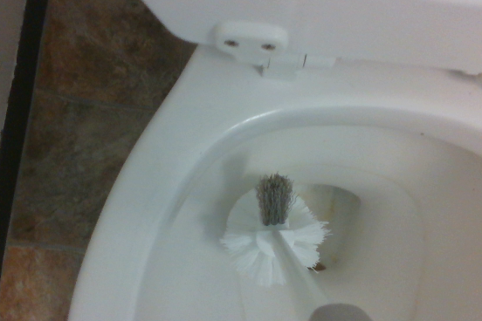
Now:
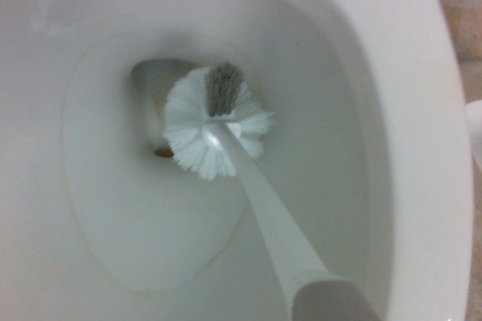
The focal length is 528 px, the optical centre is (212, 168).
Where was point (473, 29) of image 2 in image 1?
out of view
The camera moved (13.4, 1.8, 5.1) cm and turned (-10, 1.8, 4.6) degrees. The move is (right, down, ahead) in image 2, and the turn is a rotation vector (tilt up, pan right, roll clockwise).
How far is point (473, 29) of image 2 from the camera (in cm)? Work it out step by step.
Same point in image 1: out of view, so can't triangulate
Depth by eye ≈ 60.0 cm
